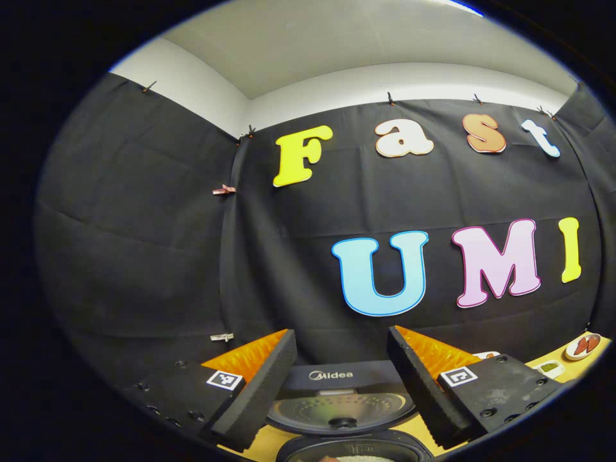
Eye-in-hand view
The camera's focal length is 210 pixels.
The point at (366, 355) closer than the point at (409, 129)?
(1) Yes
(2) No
(1)
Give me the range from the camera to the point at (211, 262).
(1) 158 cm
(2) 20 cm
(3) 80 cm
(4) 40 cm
(3)
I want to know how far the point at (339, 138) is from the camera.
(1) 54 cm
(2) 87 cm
(2)
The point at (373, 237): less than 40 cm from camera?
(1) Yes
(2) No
(2)
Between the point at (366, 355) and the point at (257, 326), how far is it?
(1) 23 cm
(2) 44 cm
(2)
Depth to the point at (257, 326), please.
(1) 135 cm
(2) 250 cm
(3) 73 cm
(3)
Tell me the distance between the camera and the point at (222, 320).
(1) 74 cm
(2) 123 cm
(1)
